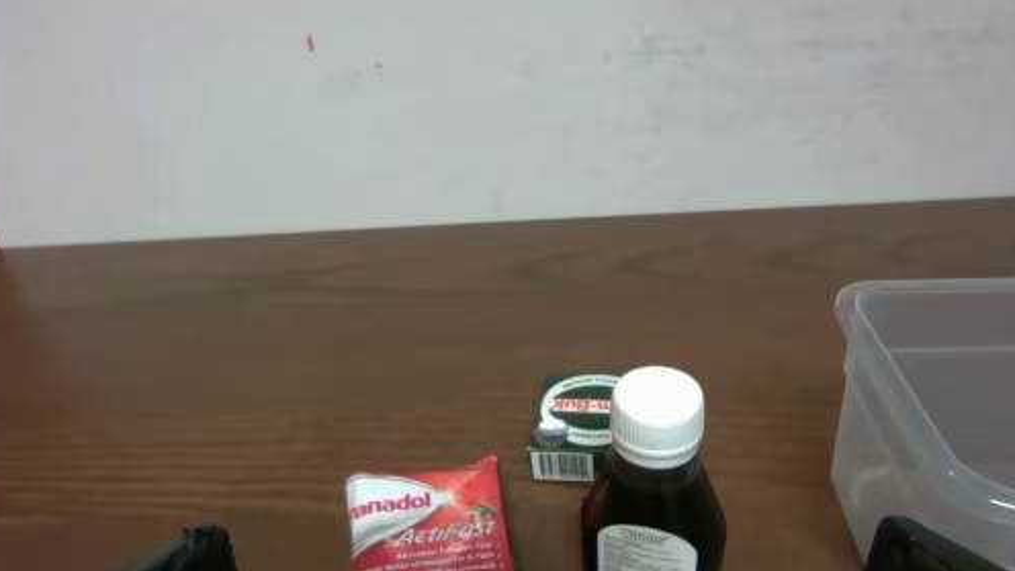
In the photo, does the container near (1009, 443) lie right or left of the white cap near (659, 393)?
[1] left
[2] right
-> [2] right
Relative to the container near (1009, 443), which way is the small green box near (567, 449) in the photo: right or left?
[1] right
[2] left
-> [2] left
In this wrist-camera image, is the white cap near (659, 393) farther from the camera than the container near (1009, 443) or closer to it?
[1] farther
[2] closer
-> [2] closer
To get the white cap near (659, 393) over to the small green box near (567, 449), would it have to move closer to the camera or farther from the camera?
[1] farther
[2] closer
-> [1] farther
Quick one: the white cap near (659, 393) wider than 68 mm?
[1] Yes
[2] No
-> [2] No
